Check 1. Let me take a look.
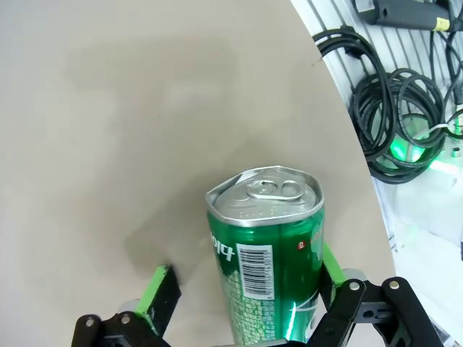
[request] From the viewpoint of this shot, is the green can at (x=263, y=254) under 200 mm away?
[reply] yes
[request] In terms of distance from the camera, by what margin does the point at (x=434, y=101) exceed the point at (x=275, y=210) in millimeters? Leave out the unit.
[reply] 174
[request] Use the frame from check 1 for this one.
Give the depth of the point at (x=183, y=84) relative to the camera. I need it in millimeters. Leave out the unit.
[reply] 117
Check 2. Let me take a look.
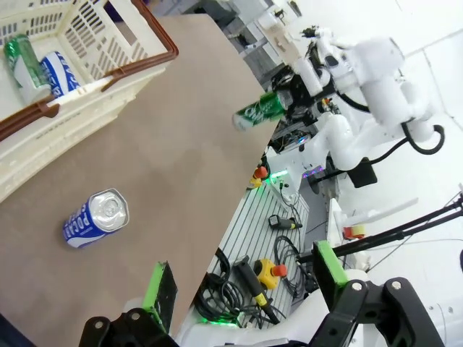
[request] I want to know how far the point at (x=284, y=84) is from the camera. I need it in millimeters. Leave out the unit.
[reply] 527
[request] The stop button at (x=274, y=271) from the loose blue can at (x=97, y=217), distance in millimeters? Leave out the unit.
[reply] 683
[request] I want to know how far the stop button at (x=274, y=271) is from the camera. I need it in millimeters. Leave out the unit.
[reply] 833
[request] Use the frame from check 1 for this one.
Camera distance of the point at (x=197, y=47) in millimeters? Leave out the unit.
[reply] 112
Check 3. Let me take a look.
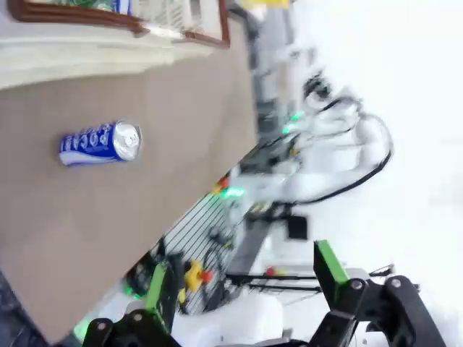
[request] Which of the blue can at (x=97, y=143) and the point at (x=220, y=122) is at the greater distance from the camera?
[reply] point at (x=220, y=122)
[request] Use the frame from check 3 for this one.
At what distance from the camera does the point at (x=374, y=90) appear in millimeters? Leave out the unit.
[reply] 3979
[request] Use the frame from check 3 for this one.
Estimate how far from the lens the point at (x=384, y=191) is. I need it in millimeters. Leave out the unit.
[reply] 4683
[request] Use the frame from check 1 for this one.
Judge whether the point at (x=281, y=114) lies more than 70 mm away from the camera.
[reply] yes
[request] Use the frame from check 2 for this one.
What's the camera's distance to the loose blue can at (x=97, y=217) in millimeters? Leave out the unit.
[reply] 260
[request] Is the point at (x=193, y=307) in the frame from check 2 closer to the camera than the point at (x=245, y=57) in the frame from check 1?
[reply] no
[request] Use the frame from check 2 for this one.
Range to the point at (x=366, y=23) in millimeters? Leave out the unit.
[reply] 3500
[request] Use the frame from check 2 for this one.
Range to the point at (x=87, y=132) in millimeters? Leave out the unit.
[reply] 390
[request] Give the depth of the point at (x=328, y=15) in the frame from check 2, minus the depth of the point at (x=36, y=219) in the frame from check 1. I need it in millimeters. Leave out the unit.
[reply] 3527
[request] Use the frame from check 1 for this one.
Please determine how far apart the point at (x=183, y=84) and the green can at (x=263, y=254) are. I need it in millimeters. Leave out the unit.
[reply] 86
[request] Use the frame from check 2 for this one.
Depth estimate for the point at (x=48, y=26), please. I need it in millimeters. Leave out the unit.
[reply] 342
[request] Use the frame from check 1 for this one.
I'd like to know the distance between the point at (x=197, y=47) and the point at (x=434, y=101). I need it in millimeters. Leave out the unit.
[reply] 332
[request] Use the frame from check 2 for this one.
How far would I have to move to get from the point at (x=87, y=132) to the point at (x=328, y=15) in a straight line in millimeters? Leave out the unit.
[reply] 4723
